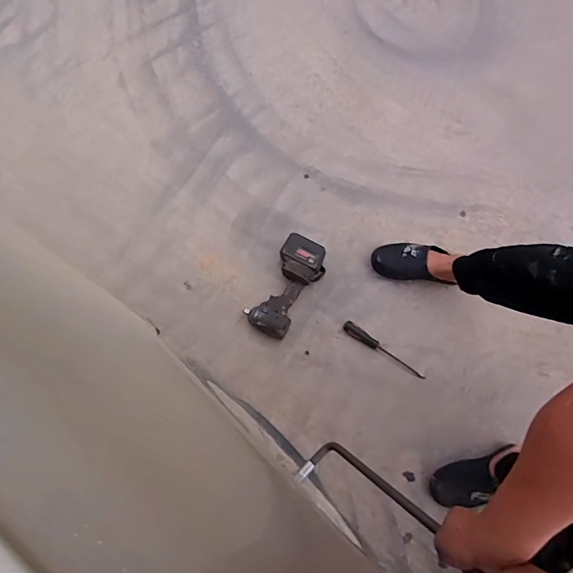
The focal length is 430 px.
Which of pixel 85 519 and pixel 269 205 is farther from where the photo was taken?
pixel 269 205

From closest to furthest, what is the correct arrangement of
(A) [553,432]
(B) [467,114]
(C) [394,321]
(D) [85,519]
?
1. (D) [85,519]
2. (A) [553,432]
3. (C) [394,321]
4. (B) [467,114]

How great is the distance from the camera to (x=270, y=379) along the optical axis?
112.7 centimetres

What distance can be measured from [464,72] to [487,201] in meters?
0.439

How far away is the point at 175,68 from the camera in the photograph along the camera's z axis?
129.9 centimetres

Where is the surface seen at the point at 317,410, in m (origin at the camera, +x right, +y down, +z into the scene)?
(0.080, 0.323, 1.117)

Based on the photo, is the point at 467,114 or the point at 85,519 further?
the point at 467,114

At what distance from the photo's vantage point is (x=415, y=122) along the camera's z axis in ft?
4.288

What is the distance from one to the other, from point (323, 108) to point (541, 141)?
65.5 cm

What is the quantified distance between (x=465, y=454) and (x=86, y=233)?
1167 millimetres

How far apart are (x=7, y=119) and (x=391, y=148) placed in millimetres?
1122

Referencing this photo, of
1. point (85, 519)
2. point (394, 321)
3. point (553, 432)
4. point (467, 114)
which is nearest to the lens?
point (85, 519)

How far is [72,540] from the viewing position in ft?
0.677

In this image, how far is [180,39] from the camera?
1331 millimetres

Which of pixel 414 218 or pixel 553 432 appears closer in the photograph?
pixel 553 432

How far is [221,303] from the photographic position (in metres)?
1.162

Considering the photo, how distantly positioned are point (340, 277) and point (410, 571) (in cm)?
73.2

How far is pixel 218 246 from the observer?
1206 millimetres

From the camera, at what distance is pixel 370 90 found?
133.1 centimetres

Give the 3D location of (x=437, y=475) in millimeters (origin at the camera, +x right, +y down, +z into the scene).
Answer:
(372, 464, 1050)

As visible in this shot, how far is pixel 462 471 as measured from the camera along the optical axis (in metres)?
1.064

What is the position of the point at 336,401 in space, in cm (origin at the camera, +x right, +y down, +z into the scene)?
(13.2, 30.2, 112.5)

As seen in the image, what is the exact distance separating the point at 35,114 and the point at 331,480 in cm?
131.8
